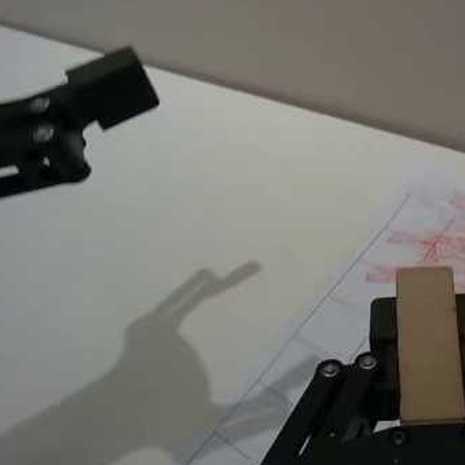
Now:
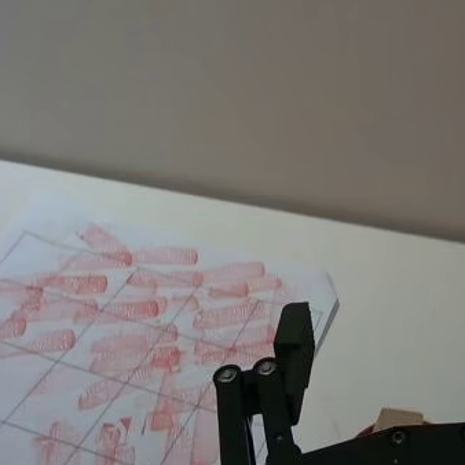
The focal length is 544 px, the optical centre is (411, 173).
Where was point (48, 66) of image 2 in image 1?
[430, 51]
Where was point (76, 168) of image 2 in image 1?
[427, 138]
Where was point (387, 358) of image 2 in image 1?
out of view
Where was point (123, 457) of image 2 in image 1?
out of view
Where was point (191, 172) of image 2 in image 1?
out of view
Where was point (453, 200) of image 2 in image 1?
out of view
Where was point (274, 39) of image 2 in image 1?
out of view
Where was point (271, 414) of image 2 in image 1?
on the gripper
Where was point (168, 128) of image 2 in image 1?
out of view
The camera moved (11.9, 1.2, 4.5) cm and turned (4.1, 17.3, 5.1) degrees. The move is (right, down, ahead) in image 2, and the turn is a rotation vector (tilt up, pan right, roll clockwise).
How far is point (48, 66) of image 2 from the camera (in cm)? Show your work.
In image 1: (430, 51)
Lens distortion: small
With the camera's turn undone = (430, 51) rotated by (-4.1, -17.3, -5.1) degrees = (254, 94)
Parallax in x = 254 - 48 = 206 px
Pixels from centre = 254 - 411 = -157 px
Depth = (focal length · move right - pixels from centre · move ahead) / parallax = (544 · 11.9 - (-157) · 4.5) / 206 = (6473.6 - (-706.5)) / 206 = 7180.1 / 206 = 34.9 cm
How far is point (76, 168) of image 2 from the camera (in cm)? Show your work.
In image 1: (427, 138)
Lens distortion: small
With the camera's turn undone = (427, 138) rotated by (-4.1, -17.3, -5.1) degrees = (258, 183)
Parallax in x = 258 - 76 = 182 px
Pixels from centre = 258 - 411 = -153 px
Depth = (focal length · move right - pixels from centre · move ahead) / parallax = (544 · 11.9 - (-153) · 4.5) / 182 = (6473.6 - (-688.5)) / 182 = 7162.1 / 182 = 39.4 cm
